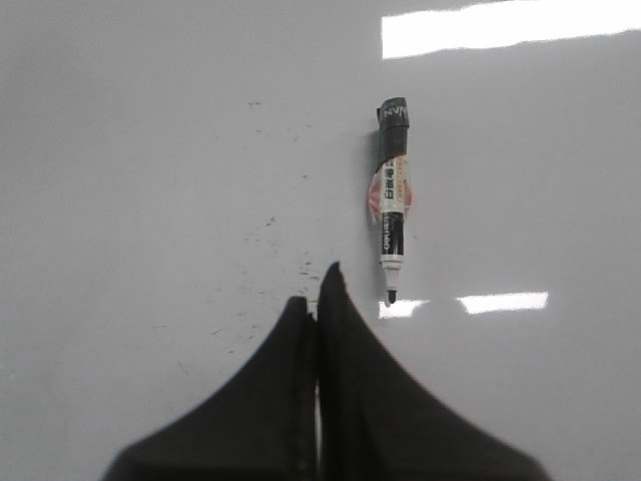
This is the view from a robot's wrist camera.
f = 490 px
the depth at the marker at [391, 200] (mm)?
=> 319
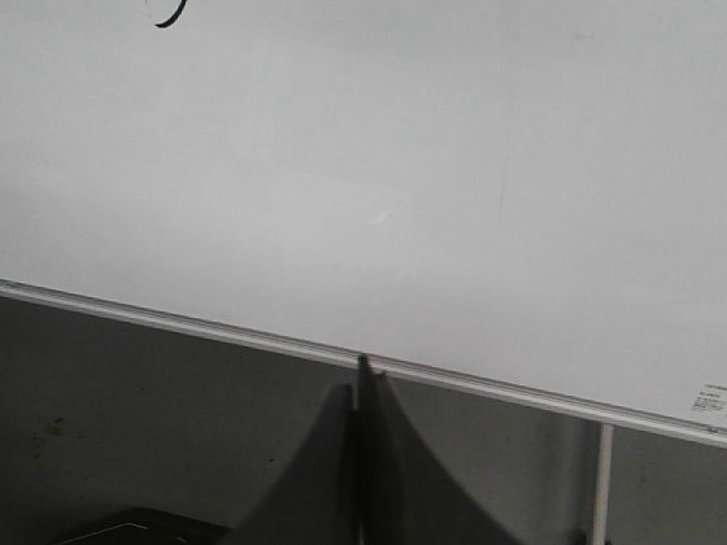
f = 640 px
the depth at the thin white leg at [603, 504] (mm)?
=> 928
